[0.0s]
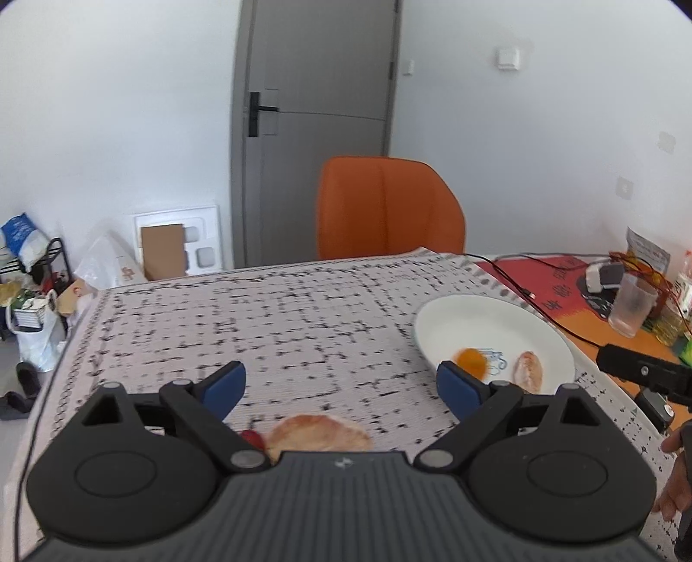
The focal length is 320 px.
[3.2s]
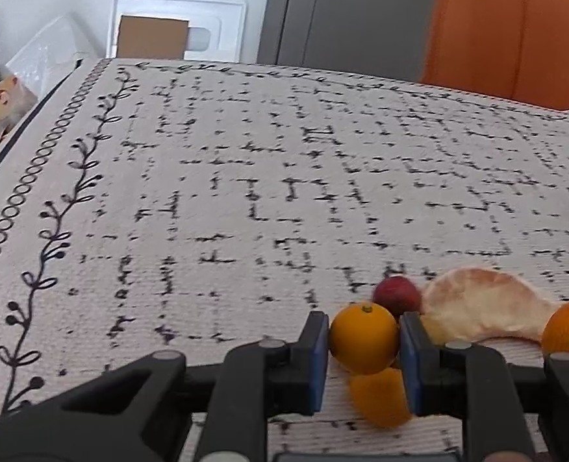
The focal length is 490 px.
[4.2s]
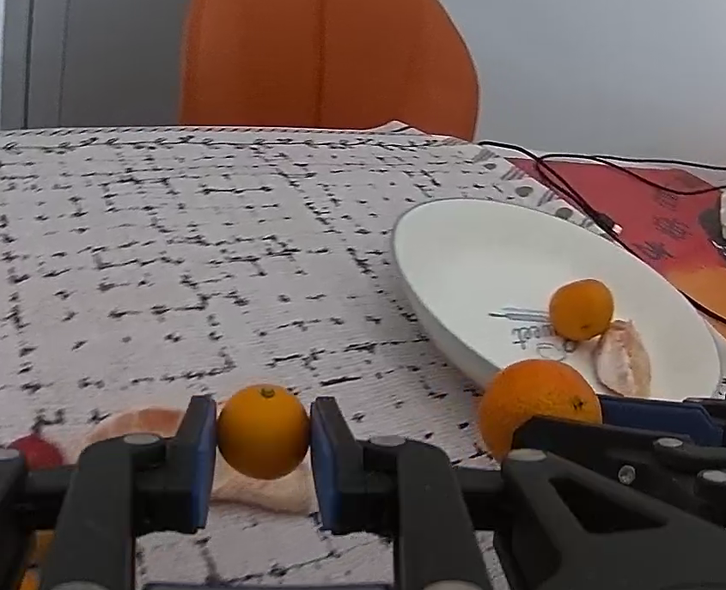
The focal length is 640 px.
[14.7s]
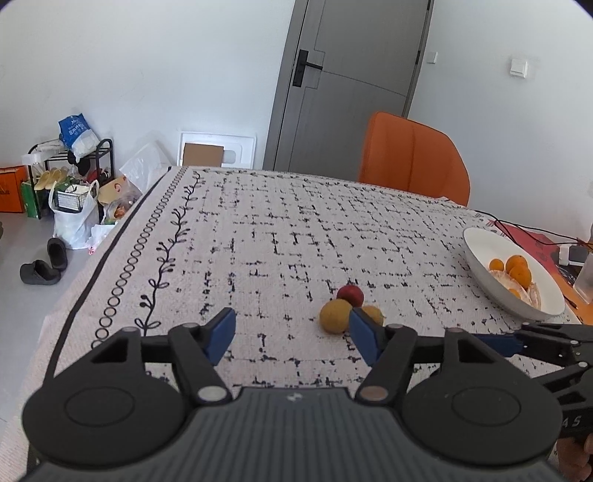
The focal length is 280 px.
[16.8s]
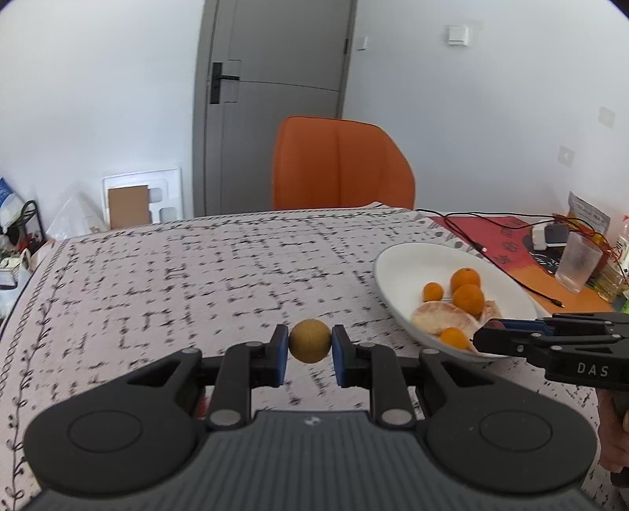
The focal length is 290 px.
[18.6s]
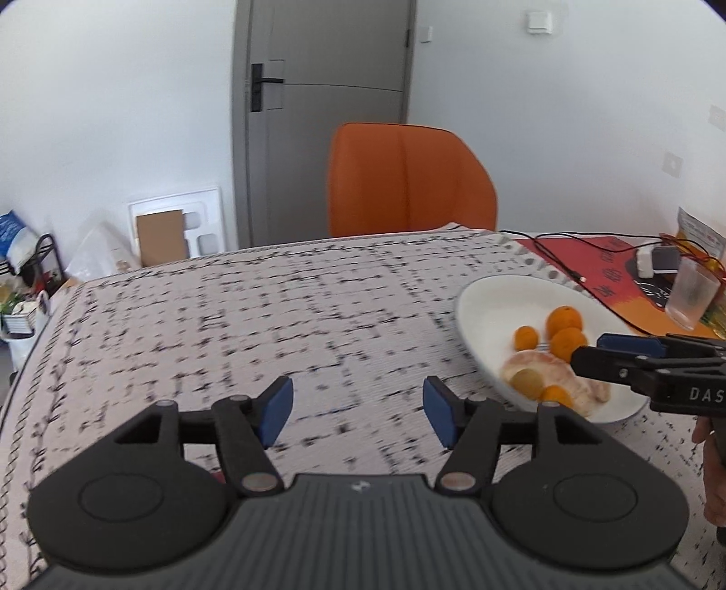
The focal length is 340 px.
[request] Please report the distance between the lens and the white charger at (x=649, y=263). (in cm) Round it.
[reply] 48 centimetres
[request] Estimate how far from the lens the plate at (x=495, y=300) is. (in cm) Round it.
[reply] 32 centimetres
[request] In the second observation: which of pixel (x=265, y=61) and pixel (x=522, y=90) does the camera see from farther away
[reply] Pixel (x=265, y=61)
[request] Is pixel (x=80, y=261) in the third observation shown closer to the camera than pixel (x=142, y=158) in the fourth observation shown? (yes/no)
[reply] Yes
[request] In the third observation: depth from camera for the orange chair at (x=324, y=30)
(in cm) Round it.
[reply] 83 centimetres
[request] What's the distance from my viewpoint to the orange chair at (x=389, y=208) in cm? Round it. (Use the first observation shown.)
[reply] 88 centimetres
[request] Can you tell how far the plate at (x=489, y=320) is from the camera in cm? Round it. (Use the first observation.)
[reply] 40 centimetres
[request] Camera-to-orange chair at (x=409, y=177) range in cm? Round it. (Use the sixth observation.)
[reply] 78 centimetres
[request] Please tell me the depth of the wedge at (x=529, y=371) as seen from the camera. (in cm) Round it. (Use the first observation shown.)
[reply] 30 centimetres
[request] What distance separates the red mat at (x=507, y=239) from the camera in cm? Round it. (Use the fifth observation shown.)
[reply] 57 centimetres
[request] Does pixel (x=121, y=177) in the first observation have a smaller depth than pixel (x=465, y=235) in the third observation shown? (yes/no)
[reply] No
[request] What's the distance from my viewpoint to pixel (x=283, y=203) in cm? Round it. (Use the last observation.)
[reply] 159 centimetres
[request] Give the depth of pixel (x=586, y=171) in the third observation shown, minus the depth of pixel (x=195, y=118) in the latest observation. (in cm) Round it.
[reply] -50 centimetres
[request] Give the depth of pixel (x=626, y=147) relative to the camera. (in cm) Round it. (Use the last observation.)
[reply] 62 centimetres
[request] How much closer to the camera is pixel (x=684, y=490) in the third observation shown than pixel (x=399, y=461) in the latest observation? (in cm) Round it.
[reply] 7 centimetres
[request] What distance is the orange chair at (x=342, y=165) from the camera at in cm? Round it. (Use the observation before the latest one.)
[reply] 82 centimetres
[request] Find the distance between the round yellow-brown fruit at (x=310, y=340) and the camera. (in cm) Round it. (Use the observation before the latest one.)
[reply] 14 centimetres
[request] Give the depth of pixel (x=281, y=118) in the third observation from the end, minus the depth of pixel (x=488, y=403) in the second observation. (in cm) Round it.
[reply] 145 centimetres
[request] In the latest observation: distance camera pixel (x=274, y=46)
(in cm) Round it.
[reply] 116 centimetres
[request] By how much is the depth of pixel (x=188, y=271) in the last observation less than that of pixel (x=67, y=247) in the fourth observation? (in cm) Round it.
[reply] 80 centimetres
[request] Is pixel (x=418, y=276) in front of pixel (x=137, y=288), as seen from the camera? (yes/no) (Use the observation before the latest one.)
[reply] No
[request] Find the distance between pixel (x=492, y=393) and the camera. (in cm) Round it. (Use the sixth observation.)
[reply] 25 centimetres
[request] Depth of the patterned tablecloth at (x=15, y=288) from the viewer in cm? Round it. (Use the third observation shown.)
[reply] 28 centimetres
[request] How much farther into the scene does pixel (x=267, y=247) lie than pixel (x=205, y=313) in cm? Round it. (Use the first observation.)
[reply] 135 centimetres
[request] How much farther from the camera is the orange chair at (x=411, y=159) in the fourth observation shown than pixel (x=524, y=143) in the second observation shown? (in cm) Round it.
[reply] 41 centimetres
